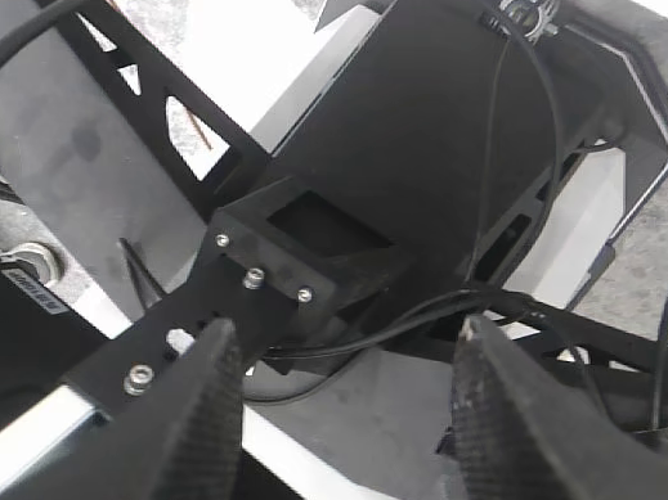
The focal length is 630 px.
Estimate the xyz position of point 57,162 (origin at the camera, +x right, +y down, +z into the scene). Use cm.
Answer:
(-18.8, -6.0, 43.4)

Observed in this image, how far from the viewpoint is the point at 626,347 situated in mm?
346

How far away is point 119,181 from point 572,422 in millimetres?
396

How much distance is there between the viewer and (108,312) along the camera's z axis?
0.553 m

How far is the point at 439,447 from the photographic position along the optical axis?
39.1cm

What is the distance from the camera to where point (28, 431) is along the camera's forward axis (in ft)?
0.719

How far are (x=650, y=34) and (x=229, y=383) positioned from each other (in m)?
0.913

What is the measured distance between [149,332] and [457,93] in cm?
48.8

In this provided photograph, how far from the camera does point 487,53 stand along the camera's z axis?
2.328ft

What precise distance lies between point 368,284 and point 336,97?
30.9 cm

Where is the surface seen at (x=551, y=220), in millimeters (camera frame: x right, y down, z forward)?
(240, -33, 692)

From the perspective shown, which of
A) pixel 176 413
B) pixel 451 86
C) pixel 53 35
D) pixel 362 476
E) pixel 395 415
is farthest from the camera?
pixel 451 86

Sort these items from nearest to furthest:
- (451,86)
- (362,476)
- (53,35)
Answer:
(53,35) → (362,476) → (451,86)

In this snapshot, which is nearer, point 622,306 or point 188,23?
point 622,306

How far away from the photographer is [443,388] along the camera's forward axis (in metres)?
0.381

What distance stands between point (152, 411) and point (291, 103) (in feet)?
2.129

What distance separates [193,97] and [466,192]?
265 millimetres

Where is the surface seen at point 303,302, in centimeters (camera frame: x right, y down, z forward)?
(-1.5, 2.6, 31.3)

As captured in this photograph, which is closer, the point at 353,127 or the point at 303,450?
the point at 303,450

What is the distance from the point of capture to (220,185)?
1.626 ft

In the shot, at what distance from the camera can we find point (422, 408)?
39.7cm

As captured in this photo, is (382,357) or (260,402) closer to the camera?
(382,357)

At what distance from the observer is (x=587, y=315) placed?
1054 millimetres
